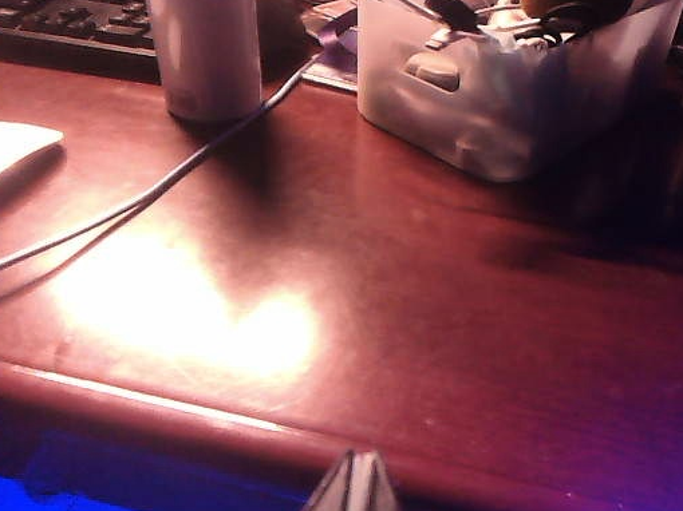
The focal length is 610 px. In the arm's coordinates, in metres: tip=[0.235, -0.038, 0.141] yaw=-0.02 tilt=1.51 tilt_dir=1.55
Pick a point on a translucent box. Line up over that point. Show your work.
Translucent box: pixel (497, 96)
Where the gripper would land: below the picture
Gap right in the picture ≈ 0.052 m
Gap up in the picture ≈ 0.274 m
Picture right, in the arm's axes = (cos(yaw), sin(yaw)) = (cos(-0.02), sin(-0.02)) = (1.000, -0.020)
Picture up, in the arm's axes = (-sin(yaw), cos(yaw)) = (0.020, 1.000)
Move = gap right · picture right + gap up · picture up = 0.052 · (1.000, -0.020) + 0.274 · (0.020, 1.000) = (0.057, 0.273) m
Goal = tip + move = (0.235, -0.038) + (0.057, 0.273) = (0.292, 0.235) m
Distance to move = √(0.057² + 0.273²) = 0.279 m
Lined up already (within 0.02 m)? 0.279 ≥ 0.02, so no
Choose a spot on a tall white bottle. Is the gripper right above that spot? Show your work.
Tall white bottle: pixel (197, 4)
Where the gripper would land: below the picture
Gap right in the picture ≈ -0.128 m
Gap up in the picture ≈ 0.316 m
Picture right, in the arm's axes = (cos(yaw), sin(yaw)) = (cos(-0.02), sin(-0.02)) = (1.000, -0.020)
Picture up, in the arm's axes = (-sin(yaw), cos(yaw)) = (0.020, 1.000)
Move = gap right · picture right + gap up · picture up = -0.128 · (1.000, -0.020) + 0.316 · (0.020, 1.000) = (-0.122, 0.319) m
Goal = tip + move = (0.235, -0.038) + (-0.122, 0.319) = (0.113, 0.281) m
Distance to move = √((-0.122)² + 0.319²) = 0.342 m
Lined up (within 0.02 m)? 0.342 ≥ 0.02, so no
